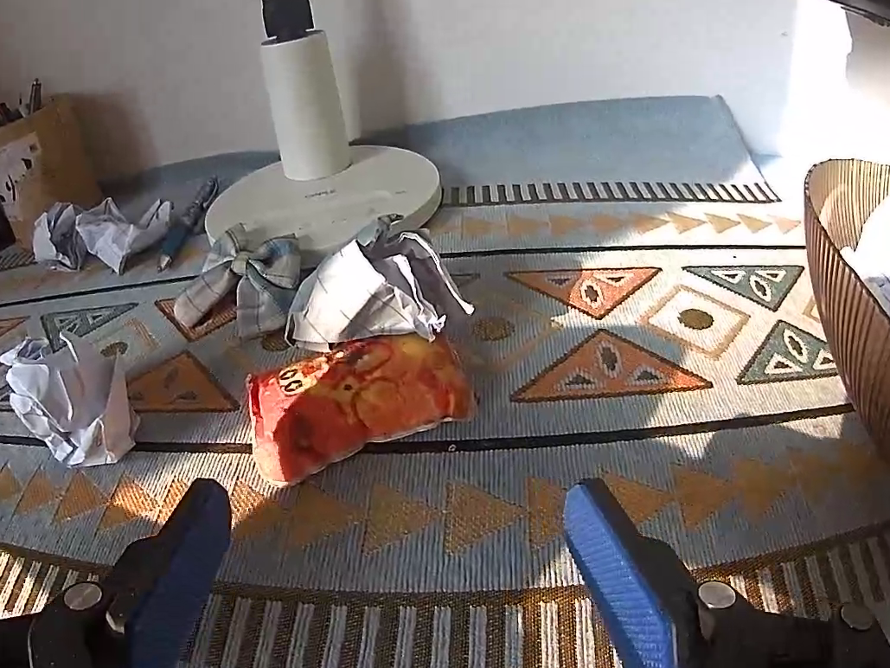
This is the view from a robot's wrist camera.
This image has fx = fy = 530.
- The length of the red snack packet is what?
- Around 80 mm
